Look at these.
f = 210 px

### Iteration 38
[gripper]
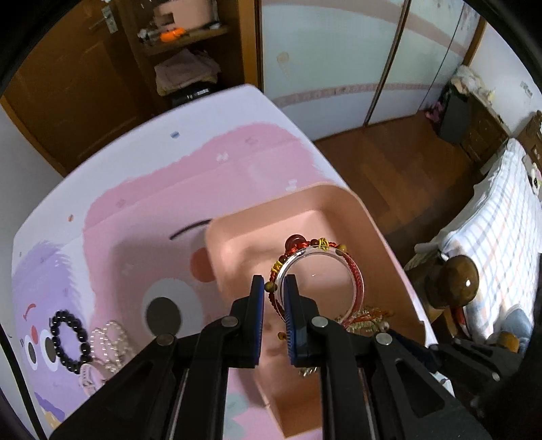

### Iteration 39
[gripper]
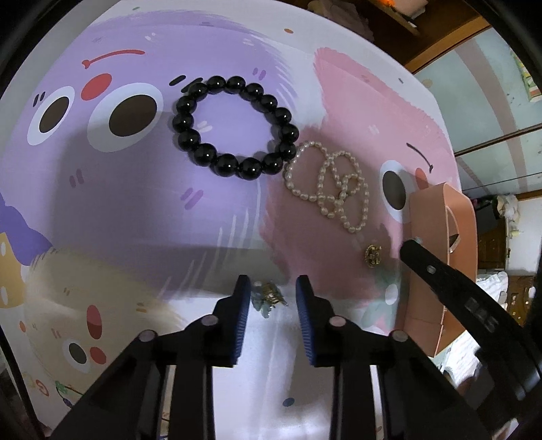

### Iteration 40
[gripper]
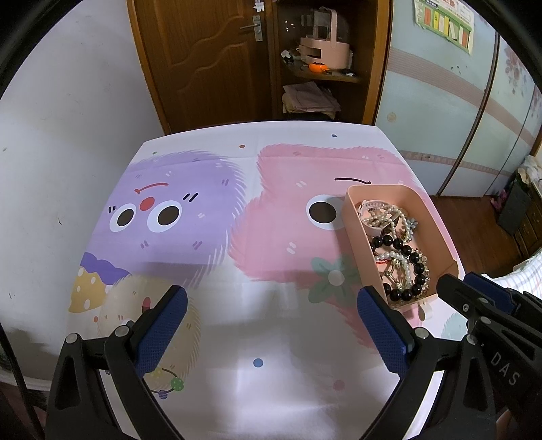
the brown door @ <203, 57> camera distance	95 cm
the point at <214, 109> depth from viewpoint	131 cm
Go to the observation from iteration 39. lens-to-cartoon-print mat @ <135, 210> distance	11 cm
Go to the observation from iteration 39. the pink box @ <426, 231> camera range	17 cm
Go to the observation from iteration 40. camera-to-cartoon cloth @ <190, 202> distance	33 cm
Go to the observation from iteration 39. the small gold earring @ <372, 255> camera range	16 cm
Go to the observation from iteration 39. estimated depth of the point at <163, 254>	12 cm
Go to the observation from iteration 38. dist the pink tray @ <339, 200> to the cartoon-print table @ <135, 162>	27 cm
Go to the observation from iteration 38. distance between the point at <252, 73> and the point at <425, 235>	114 cm
